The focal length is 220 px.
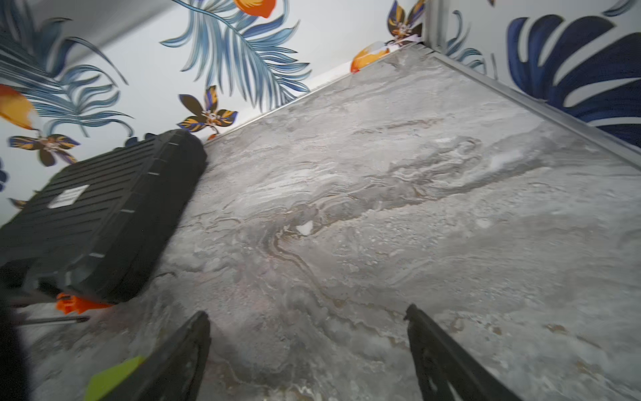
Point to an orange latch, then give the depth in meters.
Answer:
(74, 303), 0.271 meters

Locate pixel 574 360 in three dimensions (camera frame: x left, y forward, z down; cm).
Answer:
(-16.6, 14.1, 9.6)

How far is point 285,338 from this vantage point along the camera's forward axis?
8.17 inches

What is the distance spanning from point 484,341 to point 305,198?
0.216 m

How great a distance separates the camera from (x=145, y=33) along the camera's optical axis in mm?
434

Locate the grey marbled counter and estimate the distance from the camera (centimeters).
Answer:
[416,173], 26.7 centimeters

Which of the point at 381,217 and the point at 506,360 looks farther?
the point at 381,217

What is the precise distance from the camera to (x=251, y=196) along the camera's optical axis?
34.8 cm

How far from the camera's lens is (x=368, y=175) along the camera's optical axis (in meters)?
0.291

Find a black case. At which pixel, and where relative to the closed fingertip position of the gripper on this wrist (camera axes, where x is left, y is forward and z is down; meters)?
[104,215], offset (0.280, 0.208, -0.026)

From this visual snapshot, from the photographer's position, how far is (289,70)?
1.622ft

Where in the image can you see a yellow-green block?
(115, 378)

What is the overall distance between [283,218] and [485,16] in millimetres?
441

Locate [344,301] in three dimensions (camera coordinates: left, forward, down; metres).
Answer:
(-0.031, 0.208, 0.091)

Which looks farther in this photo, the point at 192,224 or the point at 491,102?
the point at 192,224

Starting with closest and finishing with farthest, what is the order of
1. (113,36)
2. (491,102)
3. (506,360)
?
(506,360) < (491,102) < (113,36)

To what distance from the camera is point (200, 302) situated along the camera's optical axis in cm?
26.2

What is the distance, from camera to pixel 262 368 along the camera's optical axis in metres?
0.199

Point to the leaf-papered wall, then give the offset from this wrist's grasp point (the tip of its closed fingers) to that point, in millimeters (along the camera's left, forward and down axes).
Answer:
[156, 69], offset (323, 374, -297)

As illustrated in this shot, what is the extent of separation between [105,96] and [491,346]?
72.0 cm

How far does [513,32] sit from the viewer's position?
32.7 cm

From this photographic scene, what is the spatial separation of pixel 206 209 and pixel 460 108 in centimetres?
40.6
